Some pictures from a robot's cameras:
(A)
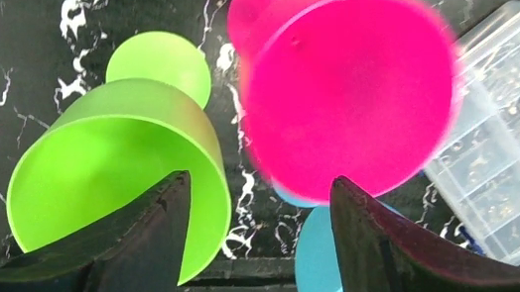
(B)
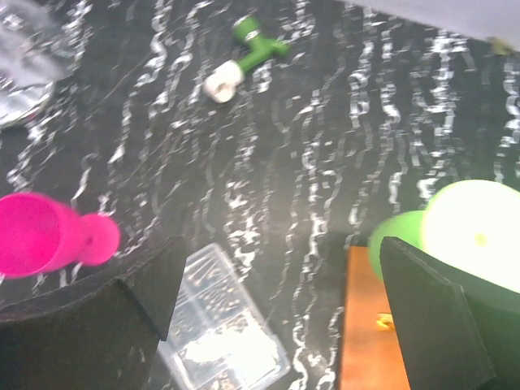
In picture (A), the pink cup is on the right.
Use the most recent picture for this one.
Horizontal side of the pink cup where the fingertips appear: right
